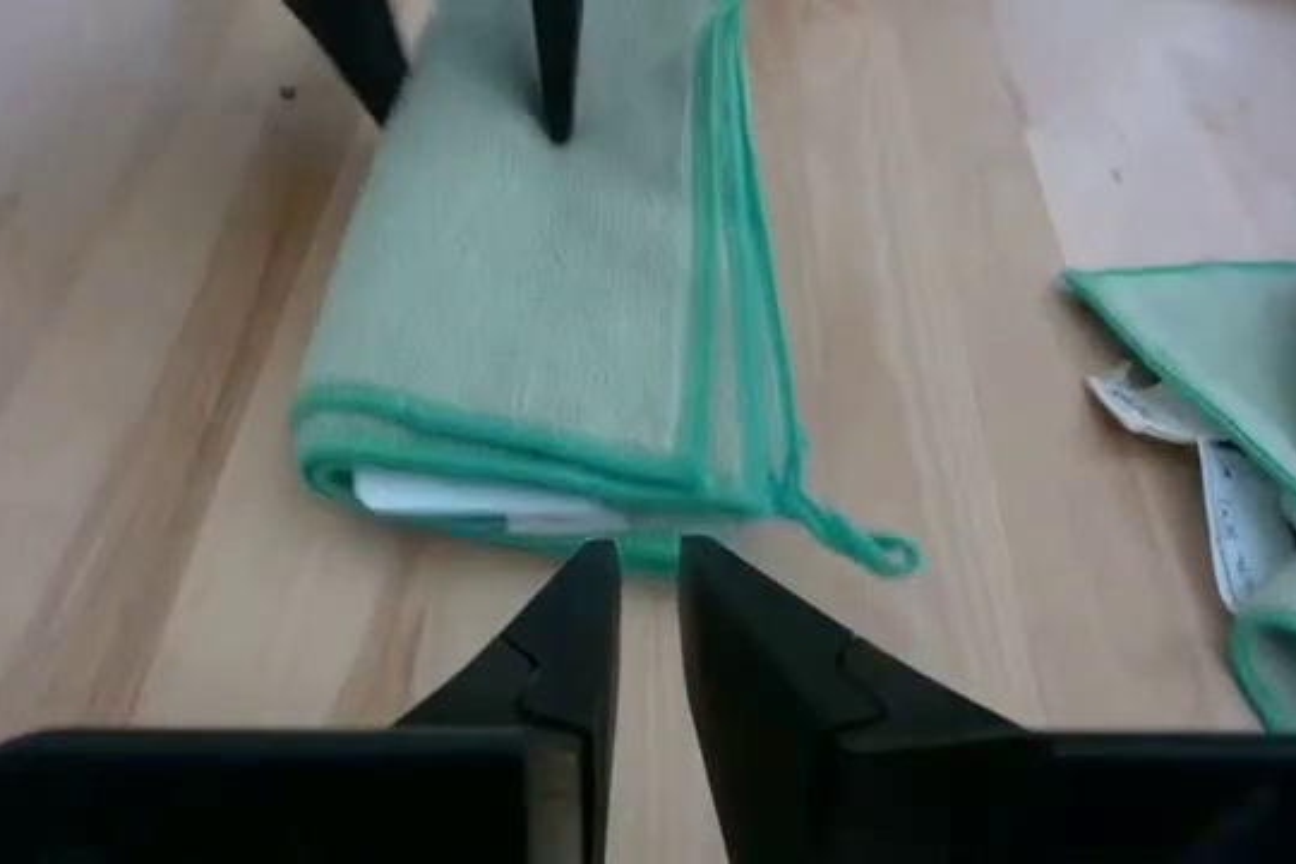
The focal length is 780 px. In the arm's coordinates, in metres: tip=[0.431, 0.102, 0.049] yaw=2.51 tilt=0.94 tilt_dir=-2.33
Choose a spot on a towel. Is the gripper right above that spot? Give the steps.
Towel: pixel (548, 358)
Spot straight below the gripper: (574, 676)
Gap right in the picture ≈ -0.011 m
Gap up in the picture ≈ 0.057 m
Picture right, in the arm's axes = (cos(yaw), sin(yaw)) = (cos(2.51), sin(2.51)) = (-0.807, 0.590)
Picture up, in the arm's axes = (-sin(yaw), cos(yaw)) = (-0.590, -0.807)
Move = gap right × picture right + gap up × picture up = -0.011 × (-0.807, 0.590) + 0.057 × (-0.590, -0.807) = (-0.025, -0.052) m
Goal = tip + move = (0.431, 0.102) + (-0.025, -0.052) = (0.406, 0.050) m
Length of the move = √((-0.025)² + (-0.052)²) = 0.058 m
Lined up (within 0.02 m)? 0.058 ≥ 0.02, so no
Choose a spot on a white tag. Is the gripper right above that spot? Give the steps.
White tag: pixel (1251, 536)
Spot straight below the gripper: (574, 676)
Gap right in the picture ≈ 0.182 m
Gap up in the picture ≈ 0.045 m
Picture right, in the arm's axes = (cos(yaw), sin(yaw)) = (cos(2.51), sin(2.51)) = (-0.807, 0.590)
Picture up, in the arm's axes = (-sin(yaw), cos(yaw)) = (-0.590, -0.807)
Move = gap right × picture right + gap up × picture up = 0.182 × (-0.807, 0.590) + 0.045 × (-0.590, -0.807) = (-0.173, 0.071) m
Goal = tip + move = (0.431, 0.102) + (-0.173, 0.071) = (0.258, 0.173) m
Length of the move = √((-0.173)² + 0.071²) = 0.187 m
Lined up (within 0.02 m)? 0.187 ≥ 0.02, so no
